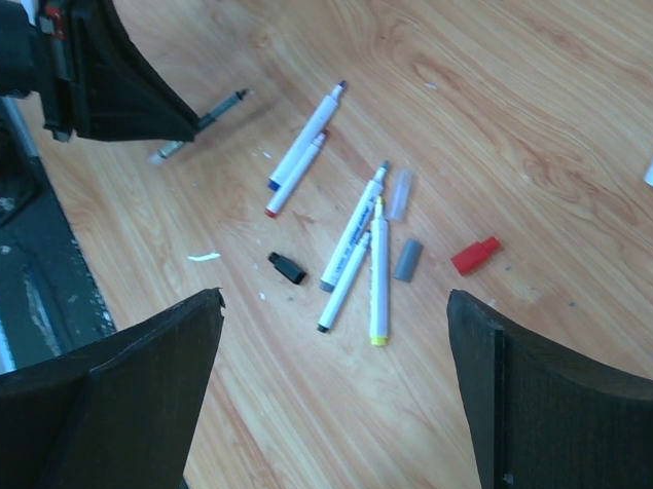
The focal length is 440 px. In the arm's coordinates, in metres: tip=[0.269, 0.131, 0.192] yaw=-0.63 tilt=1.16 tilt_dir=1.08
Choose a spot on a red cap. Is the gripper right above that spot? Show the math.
Red cap: pixel (475, 255)
Spot straight below the gripper: (416, 337)
Offset right in the picture ≈ 0.046 m
Offset up in the picture ≈ 0.053 m
Picture right, in the arm's axes = (cos(yaw), sin(yaw)) = (cos(-0.63), sin(-0.63)) = (0.808, -0.589)
Picture up, in the arm's axes = (-sin(yaw), cos(yaw)) = (0.589, 0.808)
Move = offset right × picture right + offset up × picture up = 0.046 × (0.808, -0.589) + 0.053 × (0.589, 0.808) = (0.068, 0.016) m
Goal = tip + move = (0.269, 0.131) + (0.068, 0.016) = (0.337, 0.147) m
Distance to move = √(0.068² + 0.016²) = 0.070 m
Lined up (within 0.02 m)? 0.070 ≥ 0.02, so no
